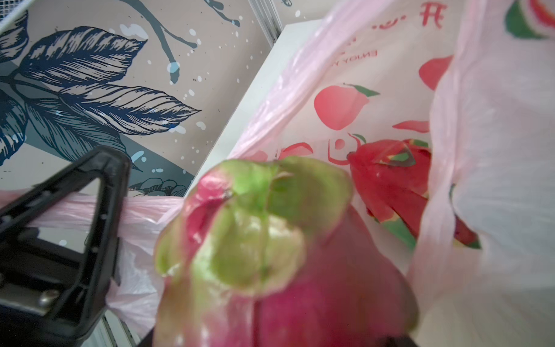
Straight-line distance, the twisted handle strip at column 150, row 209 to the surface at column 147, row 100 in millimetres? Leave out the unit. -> 399
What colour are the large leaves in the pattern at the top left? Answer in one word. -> Blue
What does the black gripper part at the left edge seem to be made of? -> Hard black plastic, with metal screws
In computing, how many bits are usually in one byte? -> Eight bits
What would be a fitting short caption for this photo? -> Dragon fruit in a plastic bag
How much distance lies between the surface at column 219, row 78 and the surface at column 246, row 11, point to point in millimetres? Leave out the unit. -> 187
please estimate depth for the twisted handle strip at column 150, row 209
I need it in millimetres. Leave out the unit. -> 117
